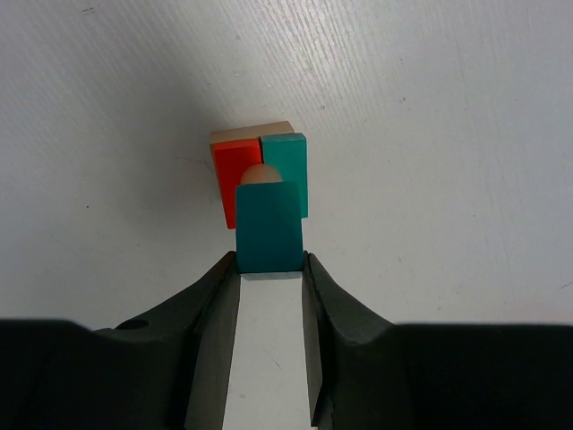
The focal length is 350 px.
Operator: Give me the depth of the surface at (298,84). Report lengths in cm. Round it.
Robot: It's roughly 21 cm from the lens.
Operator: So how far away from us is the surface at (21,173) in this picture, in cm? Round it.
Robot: The camera is 21 cm from the surface at (21,173).
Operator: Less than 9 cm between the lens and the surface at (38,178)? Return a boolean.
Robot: false
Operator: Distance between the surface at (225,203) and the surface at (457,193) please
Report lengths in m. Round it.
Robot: Approximately 0.18 m.
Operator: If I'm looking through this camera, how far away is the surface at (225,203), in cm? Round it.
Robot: The surface at (225,203) sits about 21 cm away.
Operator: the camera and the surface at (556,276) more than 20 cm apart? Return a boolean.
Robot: true
